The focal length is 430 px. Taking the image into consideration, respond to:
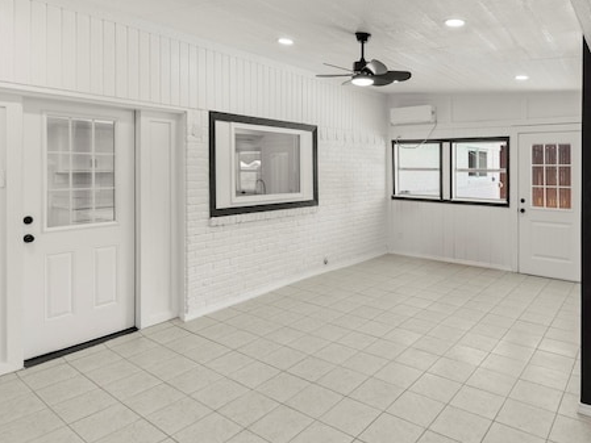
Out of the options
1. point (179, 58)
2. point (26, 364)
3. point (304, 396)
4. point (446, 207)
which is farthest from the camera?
point (446, 207)

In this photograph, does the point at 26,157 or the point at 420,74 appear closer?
the point at 26,157

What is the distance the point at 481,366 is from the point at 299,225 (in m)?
3.17

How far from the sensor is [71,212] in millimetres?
3847

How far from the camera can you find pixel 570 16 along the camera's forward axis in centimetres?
303

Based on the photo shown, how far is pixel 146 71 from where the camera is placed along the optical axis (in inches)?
160

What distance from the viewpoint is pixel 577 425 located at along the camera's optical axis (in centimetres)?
236

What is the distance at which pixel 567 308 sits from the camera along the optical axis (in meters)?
4.46

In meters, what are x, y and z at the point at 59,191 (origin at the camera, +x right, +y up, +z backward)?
(-1.91, 0.24, -3.78)

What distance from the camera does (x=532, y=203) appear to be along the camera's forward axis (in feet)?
19.7

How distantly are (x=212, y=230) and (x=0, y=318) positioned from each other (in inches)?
76.0

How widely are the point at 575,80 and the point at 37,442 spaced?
6.06 m

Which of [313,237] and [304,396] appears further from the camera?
[313,237]

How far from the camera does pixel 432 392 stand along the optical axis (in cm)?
284

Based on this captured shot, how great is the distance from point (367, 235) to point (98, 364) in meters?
4.66

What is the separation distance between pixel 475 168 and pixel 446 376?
453 centimetres

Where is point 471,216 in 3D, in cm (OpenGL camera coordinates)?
(283, 8, -662)

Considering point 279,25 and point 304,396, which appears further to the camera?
point 279,25

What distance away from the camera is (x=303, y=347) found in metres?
3.69

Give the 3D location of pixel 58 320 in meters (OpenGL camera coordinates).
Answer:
(-1.95, -0.82, -3.80)

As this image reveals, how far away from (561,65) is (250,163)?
11.5ft

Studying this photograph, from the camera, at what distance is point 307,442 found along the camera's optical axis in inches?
94.3

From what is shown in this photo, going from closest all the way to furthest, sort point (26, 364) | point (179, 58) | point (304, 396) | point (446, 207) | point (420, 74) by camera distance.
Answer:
1. point (304, 396)
2. point (26, 364)
3. point (179, 58)
4. point (420, 74)
5. point (446, 207)
